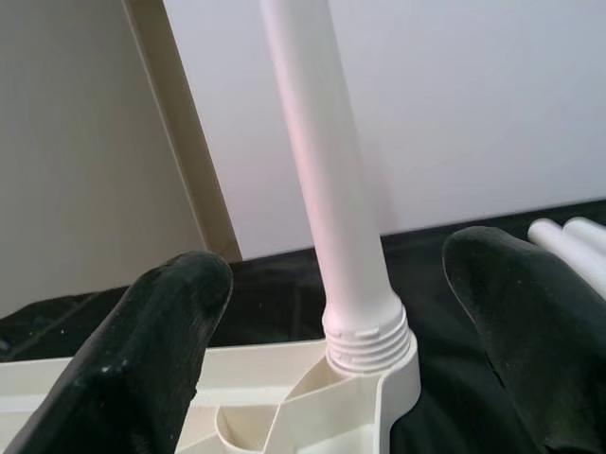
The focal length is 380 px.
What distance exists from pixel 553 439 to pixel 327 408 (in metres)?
0.174

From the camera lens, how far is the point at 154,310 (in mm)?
69

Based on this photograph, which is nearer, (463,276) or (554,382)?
(554,382)

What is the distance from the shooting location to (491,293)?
0.080 meters

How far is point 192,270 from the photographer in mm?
84

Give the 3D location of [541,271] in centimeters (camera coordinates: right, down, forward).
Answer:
(4.4, 0.9, 7.1)

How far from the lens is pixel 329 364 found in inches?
9.93

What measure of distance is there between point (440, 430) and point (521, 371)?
179mm

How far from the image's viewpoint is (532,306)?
0.067 m

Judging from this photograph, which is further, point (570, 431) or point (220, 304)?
point (220, 304)

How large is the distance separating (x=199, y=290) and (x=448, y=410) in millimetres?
211

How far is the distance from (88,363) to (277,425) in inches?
6.89

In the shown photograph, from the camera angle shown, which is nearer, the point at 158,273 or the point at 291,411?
the point at 158,273

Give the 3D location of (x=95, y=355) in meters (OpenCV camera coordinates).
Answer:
(-0.034, 0.022, 0.062)

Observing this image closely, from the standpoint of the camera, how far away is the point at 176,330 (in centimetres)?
7.1

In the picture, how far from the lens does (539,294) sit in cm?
6.7

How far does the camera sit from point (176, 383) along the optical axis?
0.234 feet
